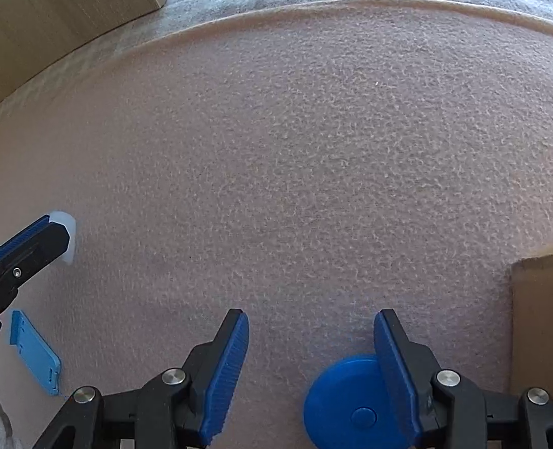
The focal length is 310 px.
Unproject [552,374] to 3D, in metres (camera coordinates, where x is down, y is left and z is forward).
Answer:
(0.047, -0.085, 0.061)

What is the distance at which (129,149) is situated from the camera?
18.3 centimetres

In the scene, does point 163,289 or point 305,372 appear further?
point 163,289

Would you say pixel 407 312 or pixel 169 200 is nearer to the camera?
pixel 407 312

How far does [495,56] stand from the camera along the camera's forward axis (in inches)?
4.91

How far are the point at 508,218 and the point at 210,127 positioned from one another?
0.157 meters

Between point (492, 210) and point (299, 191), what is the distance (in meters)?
0.089

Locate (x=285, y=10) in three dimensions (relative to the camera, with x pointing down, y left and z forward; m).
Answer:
(-0.135, -0.002, 0.166)

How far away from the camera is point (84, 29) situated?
232mm

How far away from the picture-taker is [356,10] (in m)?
0.154

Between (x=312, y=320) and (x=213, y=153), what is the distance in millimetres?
97

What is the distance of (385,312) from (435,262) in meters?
0.032

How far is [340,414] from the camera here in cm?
10.0

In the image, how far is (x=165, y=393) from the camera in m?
0.069

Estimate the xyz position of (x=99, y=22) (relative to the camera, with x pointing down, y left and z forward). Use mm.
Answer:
(-198, 180, 226)

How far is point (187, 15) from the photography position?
20.2 centimetres

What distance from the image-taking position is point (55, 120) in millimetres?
230

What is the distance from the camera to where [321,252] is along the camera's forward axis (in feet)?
0.440

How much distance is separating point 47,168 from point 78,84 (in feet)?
0.272

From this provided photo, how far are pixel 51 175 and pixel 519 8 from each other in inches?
14.70
